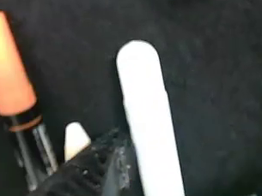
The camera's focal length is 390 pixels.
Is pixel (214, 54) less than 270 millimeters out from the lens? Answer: yes
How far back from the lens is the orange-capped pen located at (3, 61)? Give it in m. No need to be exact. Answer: ~0.11 meters
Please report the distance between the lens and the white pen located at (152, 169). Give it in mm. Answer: ~115 millimeters
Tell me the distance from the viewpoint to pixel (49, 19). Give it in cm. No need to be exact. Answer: ~11 centimeters
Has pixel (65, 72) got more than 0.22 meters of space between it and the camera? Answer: no
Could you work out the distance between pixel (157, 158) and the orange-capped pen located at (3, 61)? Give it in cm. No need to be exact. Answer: ~5 centimeters
